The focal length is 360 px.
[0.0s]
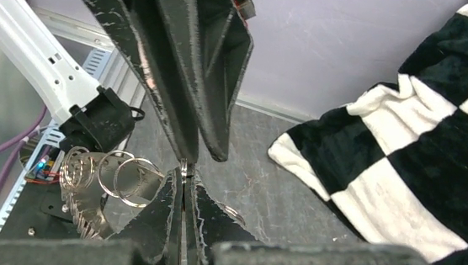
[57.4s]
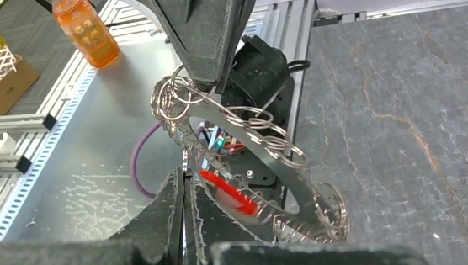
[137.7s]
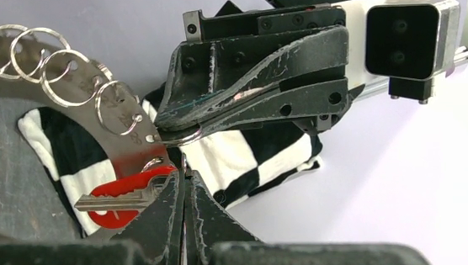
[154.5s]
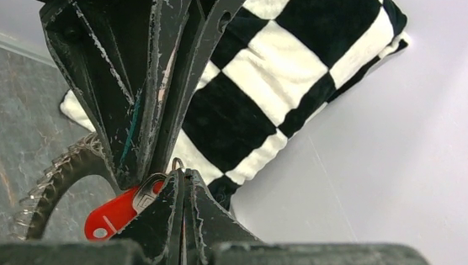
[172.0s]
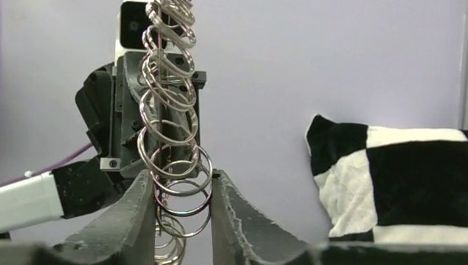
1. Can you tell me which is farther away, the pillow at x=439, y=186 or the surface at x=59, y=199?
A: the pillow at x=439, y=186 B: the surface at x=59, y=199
A
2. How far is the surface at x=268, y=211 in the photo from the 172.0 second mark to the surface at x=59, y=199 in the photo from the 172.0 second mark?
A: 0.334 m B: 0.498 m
B
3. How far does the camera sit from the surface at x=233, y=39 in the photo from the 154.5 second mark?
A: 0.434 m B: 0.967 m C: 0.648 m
C
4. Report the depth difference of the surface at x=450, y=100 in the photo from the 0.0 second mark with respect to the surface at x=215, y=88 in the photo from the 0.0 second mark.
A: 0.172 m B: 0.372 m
B
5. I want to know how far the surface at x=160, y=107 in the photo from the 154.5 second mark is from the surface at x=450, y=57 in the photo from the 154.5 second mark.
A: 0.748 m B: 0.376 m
A
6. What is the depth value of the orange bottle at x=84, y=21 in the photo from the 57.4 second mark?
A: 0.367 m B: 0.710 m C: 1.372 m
B
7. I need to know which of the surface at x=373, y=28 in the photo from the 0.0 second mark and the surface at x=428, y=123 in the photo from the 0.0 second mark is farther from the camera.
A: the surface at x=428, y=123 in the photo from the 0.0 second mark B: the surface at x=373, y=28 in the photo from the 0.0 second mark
B
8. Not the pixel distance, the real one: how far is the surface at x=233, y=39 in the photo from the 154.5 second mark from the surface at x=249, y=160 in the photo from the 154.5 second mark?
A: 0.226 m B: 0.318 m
A
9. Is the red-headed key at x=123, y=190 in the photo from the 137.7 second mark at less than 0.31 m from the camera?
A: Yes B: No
A
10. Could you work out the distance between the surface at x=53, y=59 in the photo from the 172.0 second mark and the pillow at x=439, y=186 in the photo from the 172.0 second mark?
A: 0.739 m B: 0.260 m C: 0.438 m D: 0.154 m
A
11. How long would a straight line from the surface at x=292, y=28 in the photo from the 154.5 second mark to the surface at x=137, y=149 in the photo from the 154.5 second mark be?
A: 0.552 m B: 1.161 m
A
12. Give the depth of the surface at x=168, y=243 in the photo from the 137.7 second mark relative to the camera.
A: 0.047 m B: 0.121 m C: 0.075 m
C
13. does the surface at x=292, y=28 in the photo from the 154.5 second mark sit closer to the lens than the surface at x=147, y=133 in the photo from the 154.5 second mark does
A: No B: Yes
A
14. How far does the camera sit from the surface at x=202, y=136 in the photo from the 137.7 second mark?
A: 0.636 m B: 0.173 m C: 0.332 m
B
